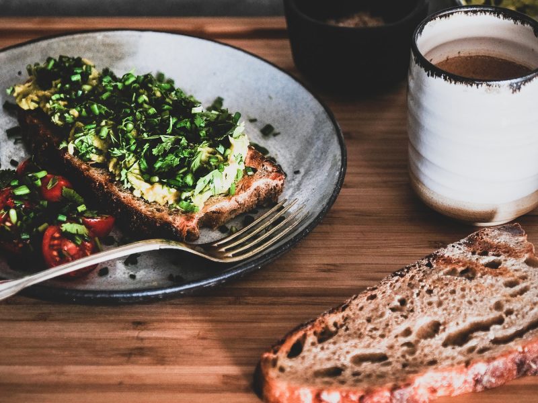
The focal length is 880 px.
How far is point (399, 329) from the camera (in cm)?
34.0
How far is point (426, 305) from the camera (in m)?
0.347
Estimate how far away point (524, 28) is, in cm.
37.3
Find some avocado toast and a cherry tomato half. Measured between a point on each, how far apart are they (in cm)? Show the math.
Avocado toast: pixel (143, 147), depth ≈ 38.4 cm
Cherry tomato half: pixel (65, 250), depth ≈ 35.8 cm
Gap across the image ≈ 5.2 cm
Depth gap = 38.4 - 35.8 = 2.6 cm
Straight-line distance = √(gap across the image² + depth gap²) = √(5.2² + 2.6²) = 5.8 cm
